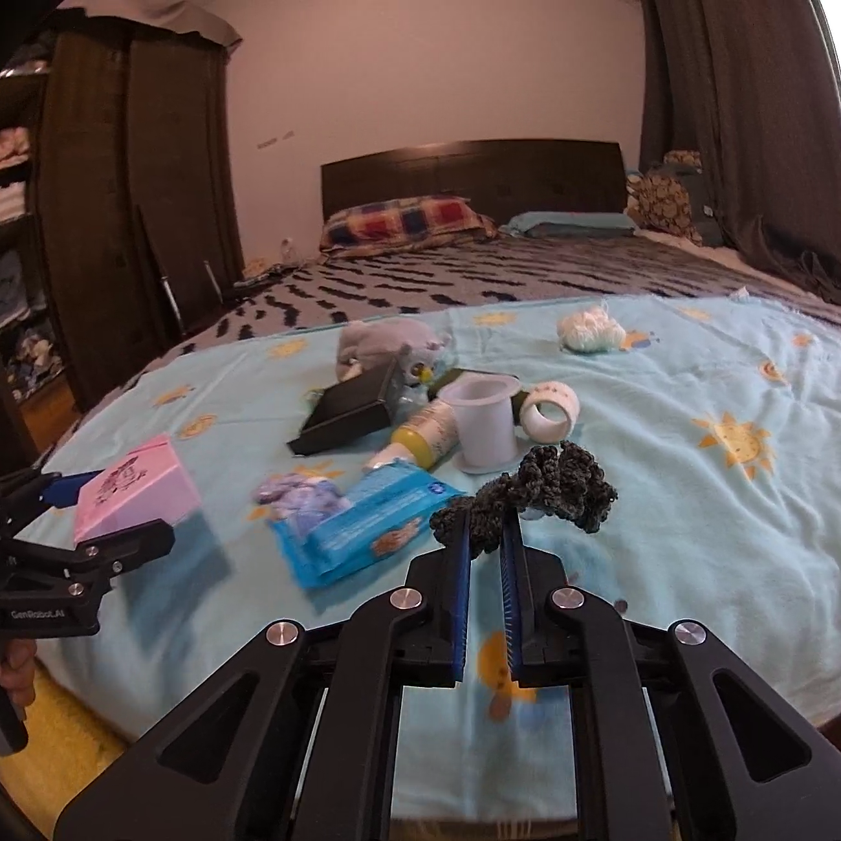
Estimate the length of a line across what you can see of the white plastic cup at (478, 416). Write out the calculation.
True span ≈ 5.9 cm
Endpoints: (476, 467), (480, 373)
Span in the image = √((480 − 476)² + (467 − 373)²) = 94 px
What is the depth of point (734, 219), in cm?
102.7
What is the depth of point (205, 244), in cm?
142.7
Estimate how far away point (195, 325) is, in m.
1.25
